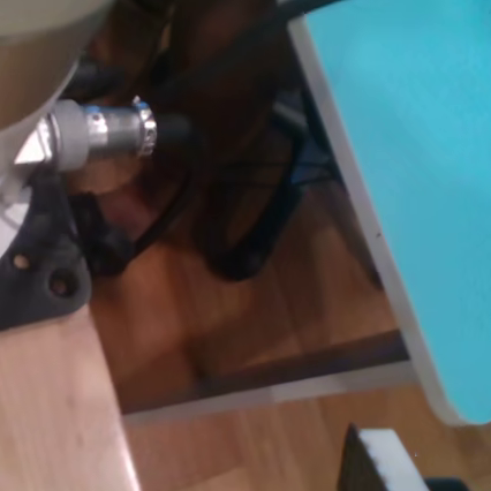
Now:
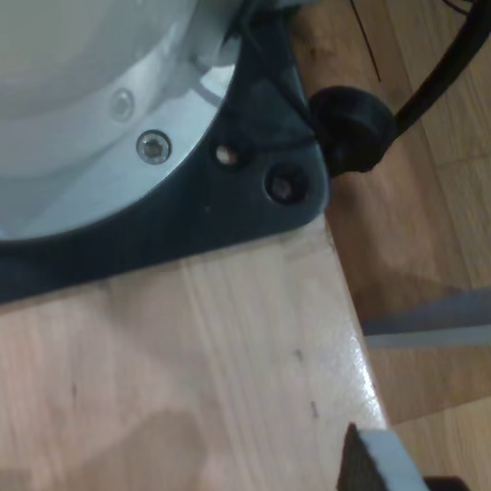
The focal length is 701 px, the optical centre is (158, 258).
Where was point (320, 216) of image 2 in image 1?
[85, 305]
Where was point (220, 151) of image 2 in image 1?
[16, 259]
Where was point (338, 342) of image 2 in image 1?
[96, 393]
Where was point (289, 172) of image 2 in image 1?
[64, 275]
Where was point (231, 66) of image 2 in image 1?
[26, 204]
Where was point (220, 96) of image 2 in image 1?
[19, 223]
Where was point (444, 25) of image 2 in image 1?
hidden
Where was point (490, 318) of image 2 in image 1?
[221, 392]
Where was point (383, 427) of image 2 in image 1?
[125, 450]
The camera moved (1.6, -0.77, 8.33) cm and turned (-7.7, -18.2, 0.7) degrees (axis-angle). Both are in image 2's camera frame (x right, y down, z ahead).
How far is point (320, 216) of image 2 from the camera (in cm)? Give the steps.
Match in image 1: (85, 305)
Lens distortion: small
Without the rotation = (85, 305) rotated by (7.7, 18.2, -0.7) degrees = (311, 209)
Shift in x = 311 - 320 = -9 px, too small to triangulate
Depth ≈ 19.3 cm
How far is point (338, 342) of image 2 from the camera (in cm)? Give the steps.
Match in image 1: (96, 393)
Lens distortion: small
Without the rotation = (96, 393) rotated by (7.7, 18.2, -0.7) degrees = (322, 298)
Shift in y = 298 - 342 = -44 px
Pixels from centre = 298 - 258 = 40 px
Depth = (focal length * move down - pixels from centre * move ahead) / shift = (701 * (-0.77) - 40 * 8.33) / (-44) = (-539.77 - 333.2) / (-44) = -872.97 / (-44) = 19.8 cm
